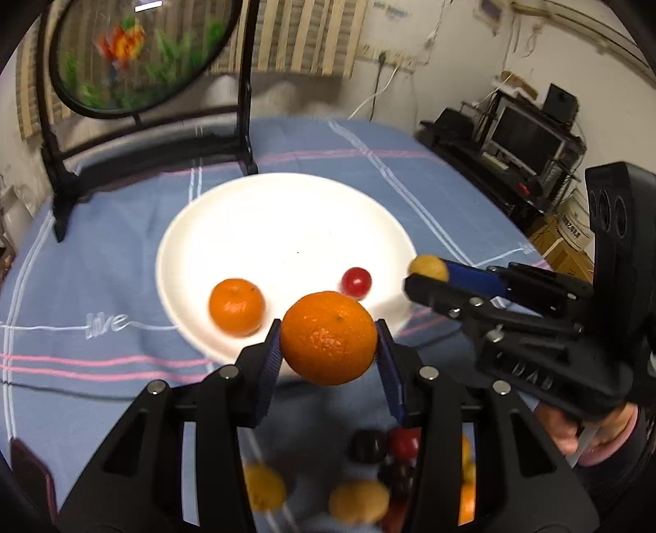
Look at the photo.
does the camera sit more than 70 centimetres from point 311,223
Reply YES or NO.
Answer:
NO
Now find how far point 497,347 is from point 240,366.
Answer:
9.8 centimetres
Point 345,262 — depth?
Answer:
26.8 centimetres
which of point 240,366 and point 209,336 does the camera see from farther away
Answer:
Point 209,336
For my depth test, please say which of point 466,160 and point 532,194 is the farther object.
Answer:
Point 466,160
